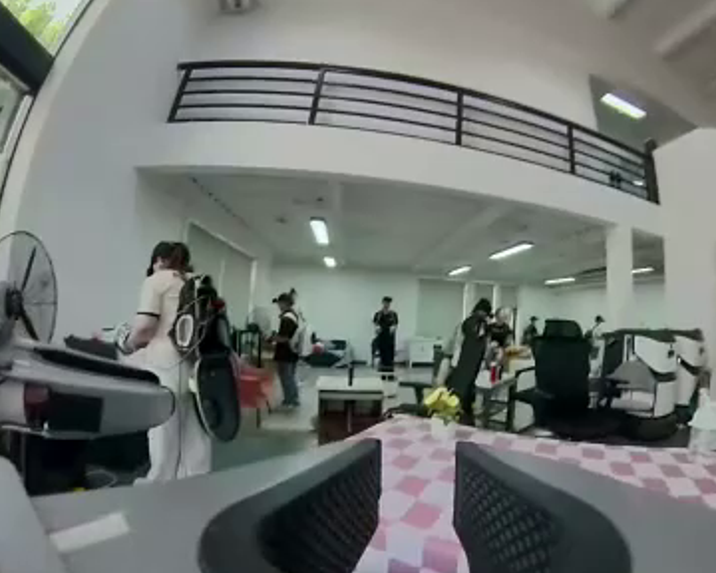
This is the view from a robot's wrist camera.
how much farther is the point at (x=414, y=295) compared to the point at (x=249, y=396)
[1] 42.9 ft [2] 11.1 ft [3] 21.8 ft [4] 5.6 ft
2

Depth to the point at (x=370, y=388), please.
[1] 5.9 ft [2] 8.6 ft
2

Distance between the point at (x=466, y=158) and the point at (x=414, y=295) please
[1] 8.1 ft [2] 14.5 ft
2

